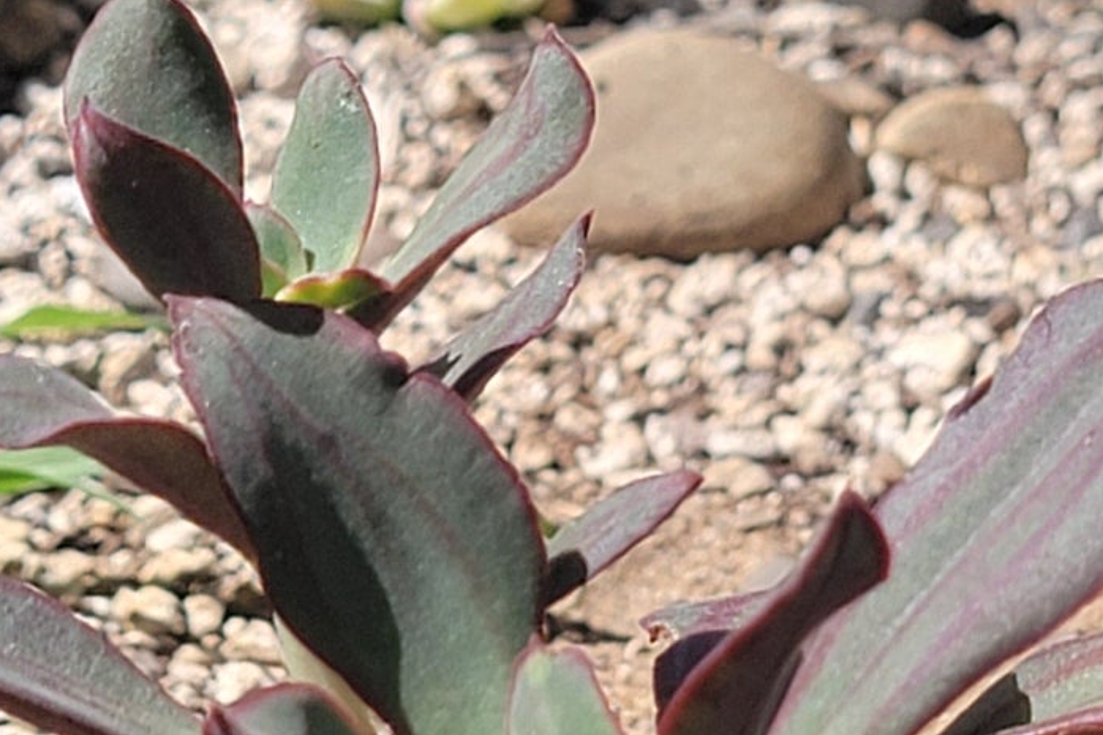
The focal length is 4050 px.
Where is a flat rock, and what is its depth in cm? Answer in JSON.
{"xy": [702, 150], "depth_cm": 79.9}
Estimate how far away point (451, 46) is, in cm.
85.4
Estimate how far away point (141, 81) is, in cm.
40.4
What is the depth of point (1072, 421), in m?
0.352
